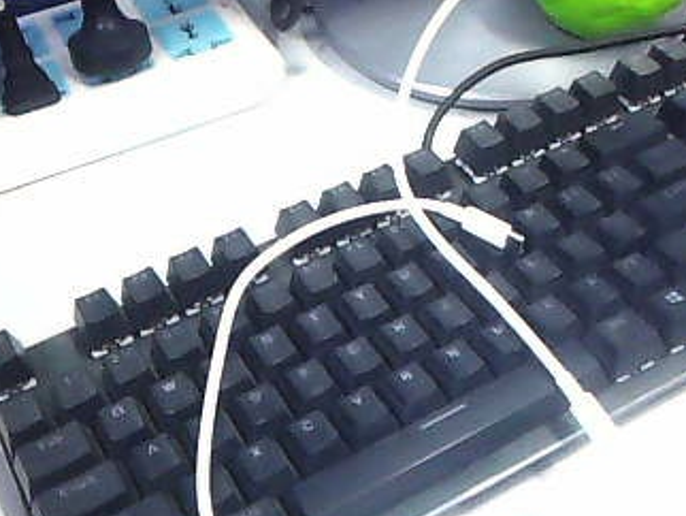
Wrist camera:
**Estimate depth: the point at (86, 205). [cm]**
44.2

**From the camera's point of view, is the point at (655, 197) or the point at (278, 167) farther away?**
point at (278, 167)

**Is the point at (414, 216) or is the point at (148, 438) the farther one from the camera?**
point at (414, 216)

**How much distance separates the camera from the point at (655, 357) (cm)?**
33.4

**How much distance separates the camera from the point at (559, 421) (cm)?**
32.5

